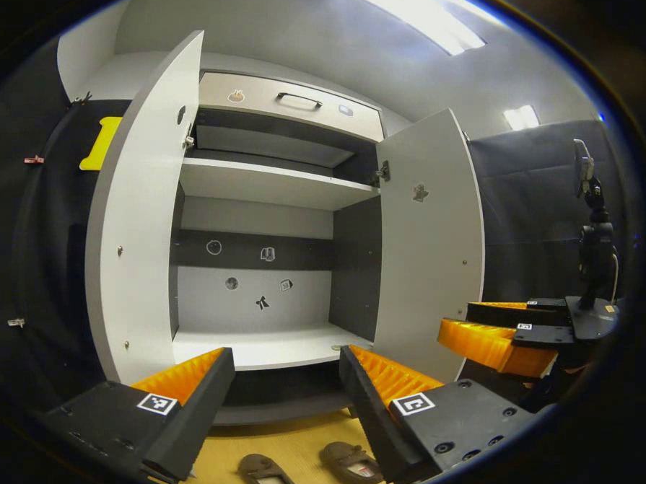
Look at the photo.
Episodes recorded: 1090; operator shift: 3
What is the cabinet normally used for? storing things
Please report the distance between the lens and the shoe cabinet at pixel 274,267. roughly 686 mm
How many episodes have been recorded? 1090 episodes
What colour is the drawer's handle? black
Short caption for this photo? Open, empty cabinet facing a robotic gripper
